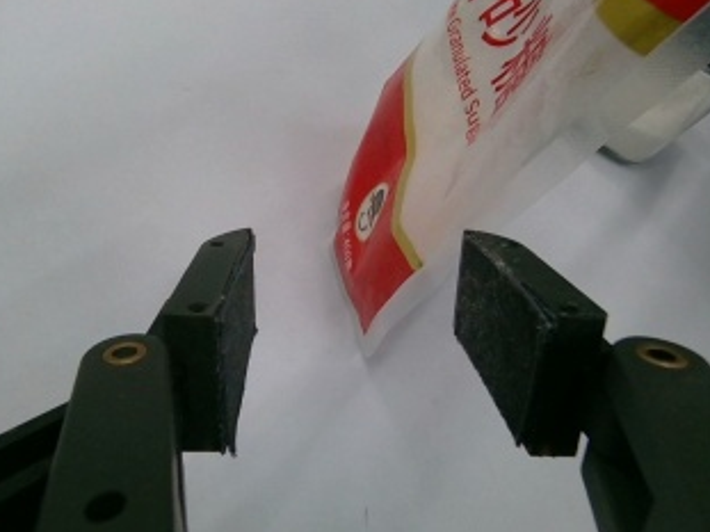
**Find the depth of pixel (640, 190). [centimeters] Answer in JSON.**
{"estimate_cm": 30.9}

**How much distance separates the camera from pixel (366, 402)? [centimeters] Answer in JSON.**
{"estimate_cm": 18.7}

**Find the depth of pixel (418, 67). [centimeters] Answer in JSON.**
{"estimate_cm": 17.2}

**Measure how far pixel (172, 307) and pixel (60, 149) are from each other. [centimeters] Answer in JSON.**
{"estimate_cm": 15.7}

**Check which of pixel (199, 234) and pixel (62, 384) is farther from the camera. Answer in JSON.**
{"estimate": "pixel (199, 234)"}

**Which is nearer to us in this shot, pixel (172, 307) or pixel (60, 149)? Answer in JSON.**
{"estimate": "pixel (172, 307)"}

